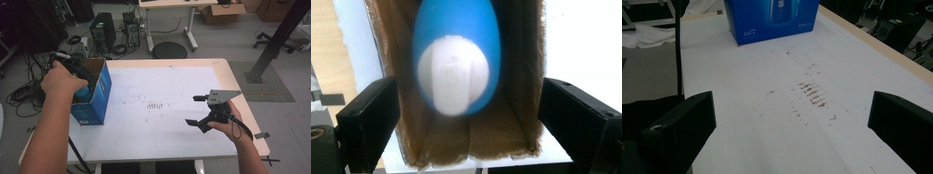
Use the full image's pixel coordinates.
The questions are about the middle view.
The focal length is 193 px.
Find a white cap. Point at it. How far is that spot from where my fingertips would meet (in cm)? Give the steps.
Where the fingertips would meet: at (466, 93), depth ≈ 11.4 cm
White cap: at (455, 50), depth ≈ 8.0 cm
Forward = object depth - fingertip depth = 8.0 - 11.4 = -3.4 cm
Right of the fingertips ≈ -0.8 cm
Down from the fingertips ≈ -2.0 cm
Straight-line distance = sqrt(forward^2 + right^2 + down^2) = sqrt((-3.4)^2 + (-0.8)^2 + (-2.0)^2) = 4.0 cm
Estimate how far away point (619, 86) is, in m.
0.272
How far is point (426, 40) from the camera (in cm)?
9.5
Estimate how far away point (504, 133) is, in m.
0.146
